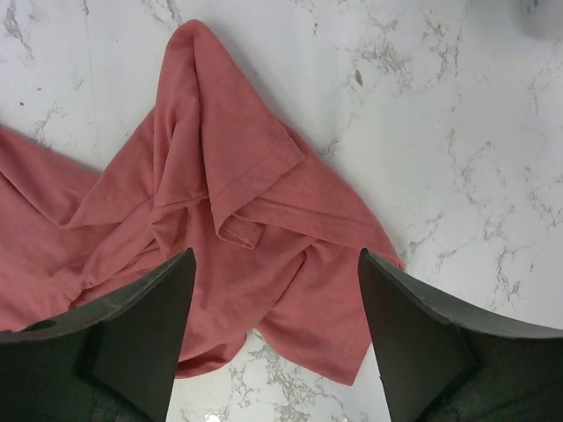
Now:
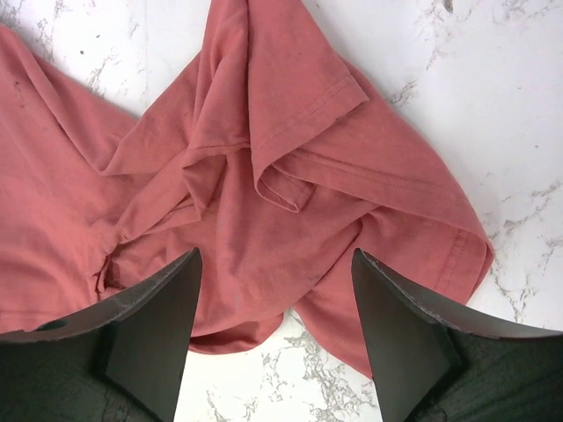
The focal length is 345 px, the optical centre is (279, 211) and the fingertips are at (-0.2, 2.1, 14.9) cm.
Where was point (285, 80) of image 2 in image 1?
[236, 142]
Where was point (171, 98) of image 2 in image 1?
[129, 154]
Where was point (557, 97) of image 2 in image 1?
[437, 151]
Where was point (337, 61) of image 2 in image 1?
[278, 126]
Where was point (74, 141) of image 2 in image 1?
[27, 196]
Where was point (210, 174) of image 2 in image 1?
[173, 223]
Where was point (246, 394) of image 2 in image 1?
[218, 405]
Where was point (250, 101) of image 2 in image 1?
[206, 160]
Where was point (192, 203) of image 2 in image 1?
[157, 248]
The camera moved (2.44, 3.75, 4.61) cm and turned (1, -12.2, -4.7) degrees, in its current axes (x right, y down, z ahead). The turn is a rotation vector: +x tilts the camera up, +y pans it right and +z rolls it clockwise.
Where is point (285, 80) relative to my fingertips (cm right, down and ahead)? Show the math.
Same point in image 1: (236, 142)
Lens distortion: small
With the camera's turn undone = (236, 142) rotated by (-1, 12.2, 4.7) degrees = (315, 148)
Parallax in y = 148 - 80 = 68 px
Pixels from centre = 148 - 211 = -63 px
Depth = (focal length * move down - pixels from centre * move ahead) / parallax = (345 * 3.75 - (-63) * 4.61) / 68 = (1293.75 - (-290.43)) / 68 = 1584.18 / 68 = 23.3 cm
Right of the camera = (x - centre x) * depth / focal length = (285 - 279) * 23.3 / 345 = 0.4 cm
Down from the camera = (y - centre y) * depth / focal length = (80 - 211) * 23.3 / 345 = -8.8 cm
Offset = (right, down, depth) - fingertips = (0.4, -8.8, 23.3) - (-0.2, 2.1, 14.9) = (0.6, -10.9, 8.4) cm
Between the fingers? no
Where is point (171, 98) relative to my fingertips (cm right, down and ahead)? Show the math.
Same point in image 1: (129, 154)
Lens distortion: small
With the camera's turn undone = (129, 154) rotated by (-1, 12.2, 4.7) degrees = (215, 155)
Parallax in y = 155 - 98 = 57 px
Pixels from centre = 155 - 211 = -56 px
Depth = (focal length * move down - pixels from centre * move ahead) / parallax = (345 * 3.75 - (-56) * 4.61) / 57 = (1293.75 - (-258.16)) / 57 = 1551.91 / 57 = 27.2 cm
Right of the camera = (x - centre x) * depth / focal length = (171 - 279) * 27.2 / 345 = -8.5 cm
Down from the camera = (y - centre y) * depth / focal length = (98 - 211) * 27.2 / 345 = -8.9 cm
Offset = (right, down, depth) - fingertips = (-8.5, -8.9, 27.2) - (-0.2, 2.1, 14.9) = (-8.3, -11.0, 12.3) cm
Between the fingers? no
